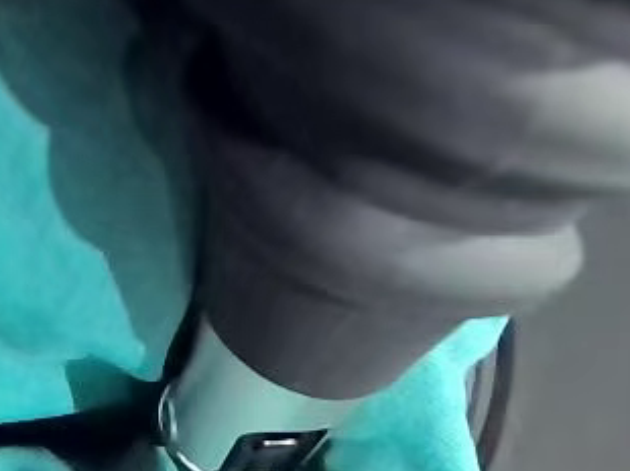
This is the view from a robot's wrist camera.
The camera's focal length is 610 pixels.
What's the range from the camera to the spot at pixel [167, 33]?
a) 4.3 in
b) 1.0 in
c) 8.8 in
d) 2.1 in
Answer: a
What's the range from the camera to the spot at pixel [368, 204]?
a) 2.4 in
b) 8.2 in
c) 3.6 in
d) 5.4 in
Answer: c
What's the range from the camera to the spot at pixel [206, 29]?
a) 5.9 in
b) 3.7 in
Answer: b
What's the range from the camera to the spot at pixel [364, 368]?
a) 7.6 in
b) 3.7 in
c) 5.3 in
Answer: b
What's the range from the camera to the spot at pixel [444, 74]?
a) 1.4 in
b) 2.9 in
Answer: b
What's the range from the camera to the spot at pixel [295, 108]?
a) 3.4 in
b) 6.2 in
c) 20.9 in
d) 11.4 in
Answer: a
